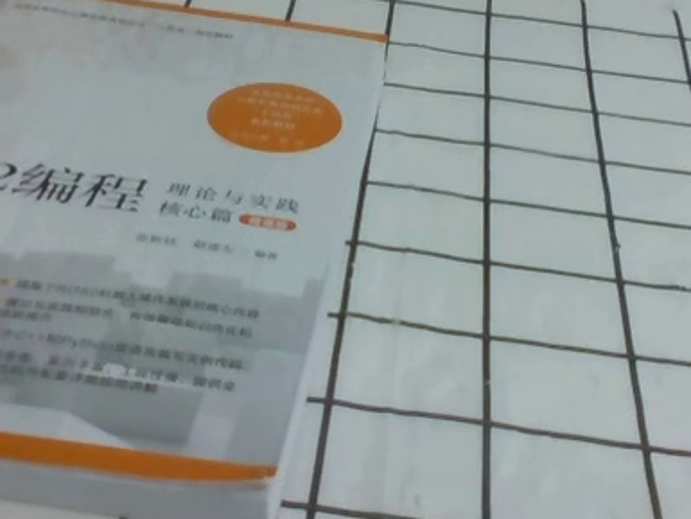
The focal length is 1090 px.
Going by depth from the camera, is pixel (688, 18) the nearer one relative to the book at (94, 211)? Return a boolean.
false
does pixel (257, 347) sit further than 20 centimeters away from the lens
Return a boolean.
true
